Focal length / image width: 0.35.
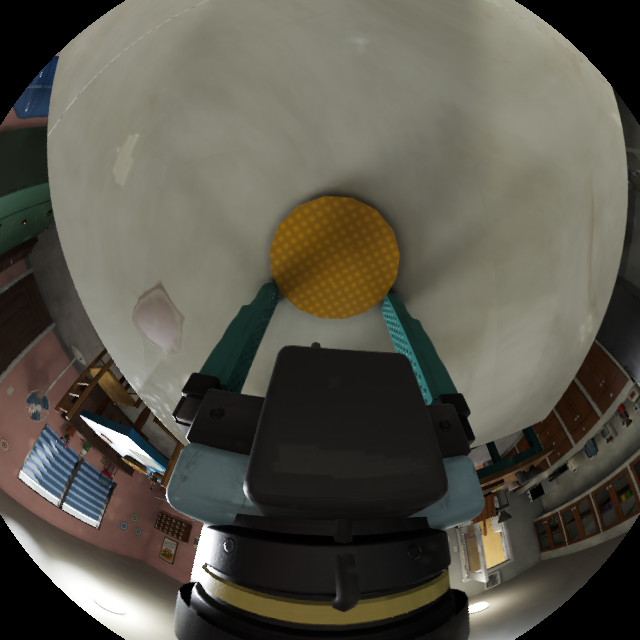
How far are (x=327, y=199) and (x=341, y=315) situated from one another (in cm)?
8.4

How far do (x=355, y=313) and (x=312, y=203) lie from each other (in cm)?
8.5

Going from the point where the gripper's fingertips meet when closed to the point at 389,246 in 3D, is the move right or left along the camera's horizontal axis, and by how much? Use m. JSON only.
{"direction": "right", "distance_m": 0.038}

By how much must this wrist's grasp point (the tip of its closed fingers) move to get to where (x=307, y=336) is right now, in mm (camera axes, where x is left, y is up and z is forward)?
(19, -31, 20)

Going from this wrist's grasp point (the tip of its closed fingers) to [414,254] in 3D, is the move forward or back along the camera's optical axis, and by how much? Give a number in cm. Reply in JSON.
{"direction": "back", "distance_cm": 2.1}

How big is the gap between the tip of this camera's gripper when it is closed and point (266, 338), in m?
0.068

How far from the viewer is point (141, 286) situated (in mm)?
168

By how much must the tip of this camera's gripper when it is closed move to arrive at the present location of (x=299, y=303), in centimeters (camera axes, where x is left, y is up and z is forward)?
(2.3, -0.5, -0.2)

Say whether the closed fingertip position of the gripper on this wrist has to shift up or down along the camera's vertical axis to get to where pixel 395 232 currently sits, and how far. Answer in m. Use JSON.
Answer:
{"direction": "up", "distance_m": 0.042}

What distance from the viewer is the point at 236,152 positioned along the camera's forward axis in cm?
11.3

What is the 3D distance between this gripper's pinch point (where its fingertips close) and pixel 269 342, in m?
0.069

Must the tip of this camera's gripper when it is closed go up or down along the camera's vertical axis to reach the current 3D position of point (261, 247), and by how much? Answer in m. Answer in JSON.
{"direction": "up", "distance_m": 0.034}

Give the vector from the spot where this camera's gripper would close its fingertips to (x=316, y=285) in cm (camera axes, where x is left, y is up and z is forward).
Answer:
(1.1, 0.7, -1.0)

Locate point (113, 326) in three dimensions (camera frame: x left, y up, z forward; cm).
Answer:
(25.7, -0.8, 19.7)

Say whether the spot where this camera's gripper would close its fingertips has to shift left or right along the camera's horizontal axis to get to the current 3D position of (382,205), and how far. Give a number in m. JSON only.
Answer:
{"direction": "right", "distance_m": 0.032}

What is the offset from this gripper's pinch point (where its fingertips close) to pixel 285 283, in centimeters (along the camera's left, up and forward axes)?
(3.3, 0.9, -1.0)

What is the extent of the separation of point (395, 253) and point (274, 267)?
8.4cm

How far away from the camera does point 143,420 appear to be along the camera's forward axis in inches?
45.51

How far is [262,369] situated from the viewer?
0.693 feet

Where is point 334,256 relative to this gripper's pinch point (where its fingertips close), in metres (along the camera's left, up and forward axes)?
(-0.001, 0.025, -0.021)
